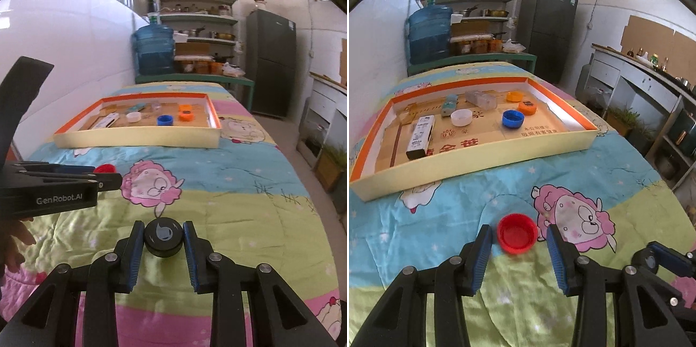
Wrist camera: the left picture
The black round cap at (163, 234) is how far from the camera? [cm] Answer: approximately 11.1 centimetres
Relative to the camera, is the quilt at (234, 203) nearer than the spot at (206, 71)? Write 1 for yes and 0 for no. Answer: 1
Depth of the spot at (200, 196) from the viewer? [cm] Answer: approximately 17.1 centimetres
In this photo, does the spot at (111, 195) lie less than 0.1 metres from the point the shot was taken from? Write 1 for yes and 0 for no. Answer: 0
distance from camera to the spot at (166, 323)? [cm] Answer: approximately 7.9 centimetres
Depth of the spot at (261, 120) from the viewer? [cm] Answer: approximately 173.9 centimetres
